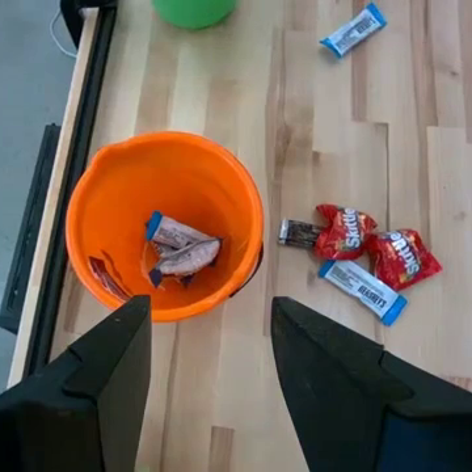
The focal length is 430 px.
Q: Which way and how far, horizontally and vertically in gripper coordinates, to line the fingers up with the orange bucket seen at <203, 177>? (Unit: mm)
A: Move the gripper 17 millimetres to the right and 27 millimetres down.
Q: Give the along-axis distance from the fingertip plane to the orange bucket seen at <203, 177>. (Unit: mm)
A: 307 millimetres in the pointing direction.
